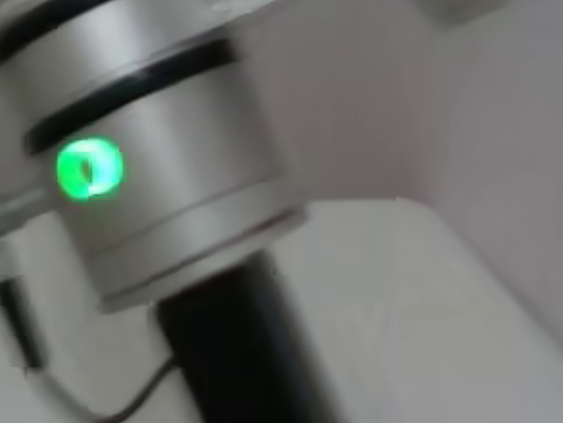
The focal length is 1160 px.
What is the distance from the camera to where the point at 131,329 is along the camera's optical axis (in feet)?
1.97

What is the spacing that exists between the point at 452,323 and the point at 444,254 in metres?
0.07

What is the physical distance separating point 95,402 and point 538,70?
31.1 cm

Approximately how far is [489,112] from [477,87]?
1.9 centimetres

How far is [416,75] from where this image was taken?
31.18 inches

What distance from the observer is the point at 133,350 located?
0.58 metres

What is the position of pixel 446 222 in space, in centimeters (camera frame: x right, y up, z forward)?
(10.5, -0.7, 76.1)

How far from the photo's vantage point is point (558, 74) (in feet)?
2.15

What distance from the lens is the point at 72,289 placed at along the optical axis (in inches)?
24.51

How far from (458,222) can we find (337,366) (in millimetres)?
191

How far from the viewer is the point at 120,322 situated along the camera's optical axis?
0.60 m

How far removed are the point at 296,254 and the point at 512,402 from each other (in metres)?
0.16

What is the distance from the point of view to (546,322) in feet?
2.19

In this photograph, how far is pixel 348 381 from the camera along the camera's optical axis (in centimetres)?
58.9

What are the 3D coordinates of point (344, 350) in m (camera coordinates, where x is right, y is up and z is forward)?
(0.033, -0.073, 0.611)

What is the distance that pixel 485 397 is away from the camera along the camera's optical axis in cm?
59.5

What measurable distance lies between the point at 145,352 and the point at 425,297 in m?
0.17

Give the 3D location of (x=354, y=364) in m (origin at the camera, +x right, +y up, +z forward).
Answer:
(0.038, -0.079, 0.602)
